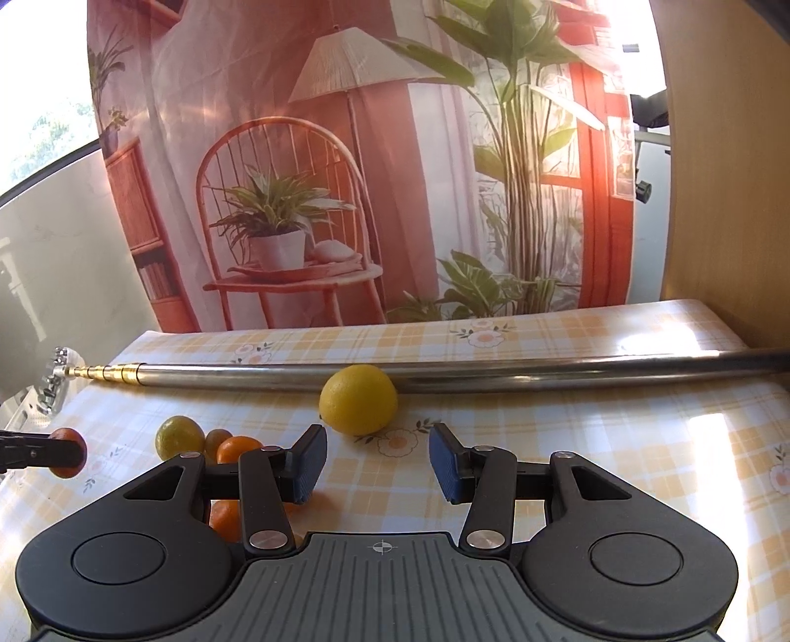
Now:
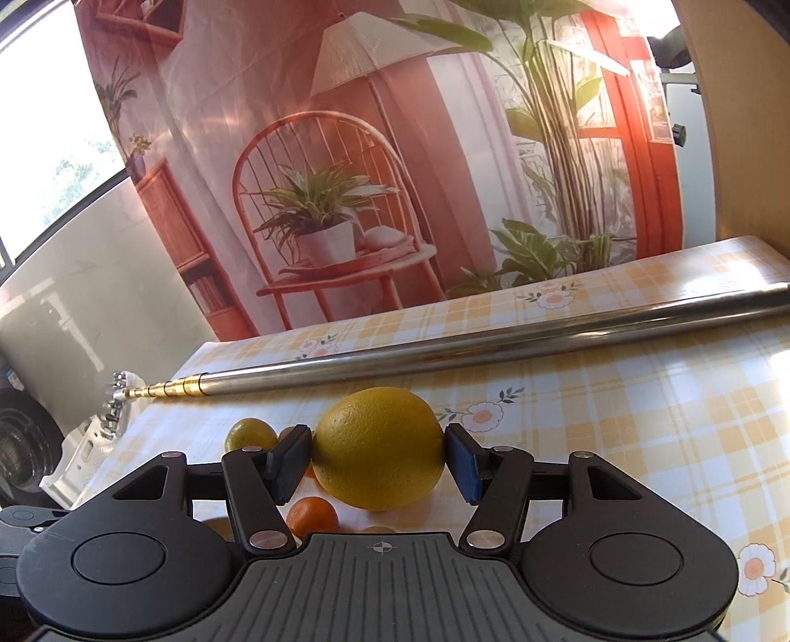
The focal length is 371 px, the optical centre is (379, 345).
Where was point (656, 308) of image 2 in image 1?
[585, 361]
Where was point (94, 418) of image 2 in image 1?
[31, 389]
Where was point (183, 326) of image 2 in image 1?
[129, 309]
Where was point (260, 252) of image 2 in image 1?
[212, 247]
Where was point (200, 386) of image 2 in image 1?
[138, 376]
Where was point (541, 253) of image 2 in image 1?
[485, 288]
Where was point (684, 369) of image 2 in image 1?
[599, 421]
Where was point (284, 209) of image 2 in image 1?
[242, 209]
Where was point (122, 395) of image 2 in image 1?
[62, 372]
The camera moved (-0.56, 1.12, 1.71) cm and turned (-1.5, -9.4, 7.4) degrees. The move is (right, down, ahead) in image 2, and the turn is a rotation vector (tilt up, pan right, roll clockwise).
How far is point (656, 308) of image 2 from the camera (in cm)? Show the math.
Match in image 1: (585, 361)
Lens distortion: too large to triangulate
Depth ≈ 22.9 cm
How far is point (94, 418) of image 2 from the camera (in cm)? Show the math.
Match in image 1: (31, 389)
Lens distortion: too large to triangulate
Depth ≈ 102.0 cm
